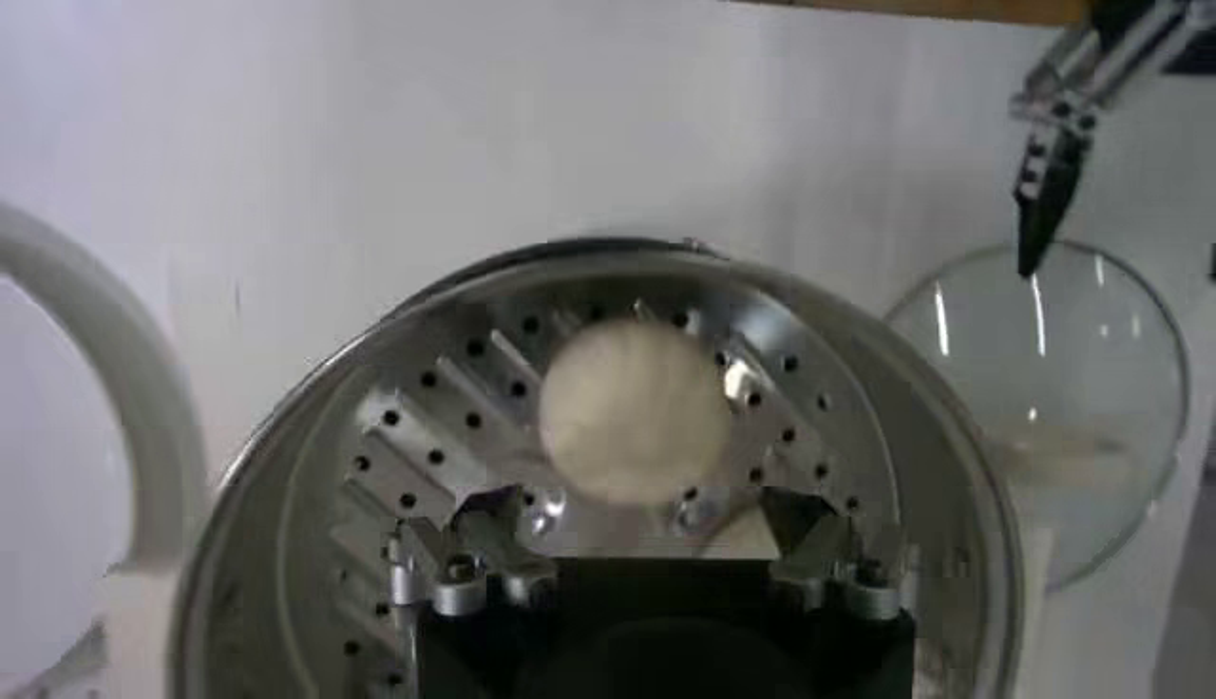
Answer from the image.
A grasp on the cream-white round bun seen at (635,411) requires a jaw opening of about 0.073m.
